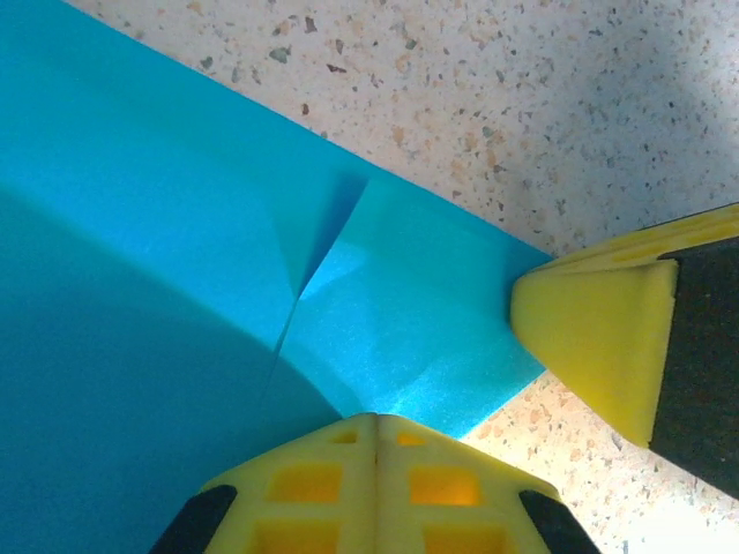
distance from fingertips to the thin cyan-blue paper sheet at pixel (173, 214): 6.0cm
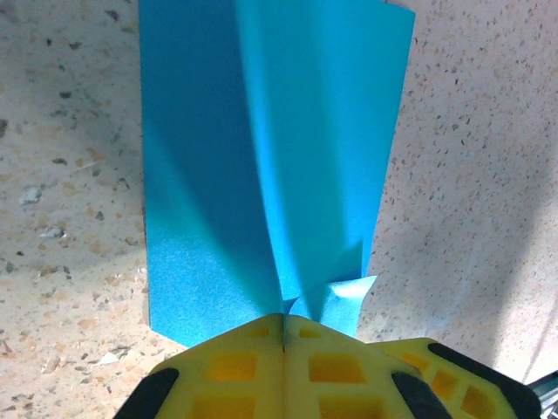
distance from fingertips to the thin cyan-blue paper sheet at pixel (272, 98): 7.0cm
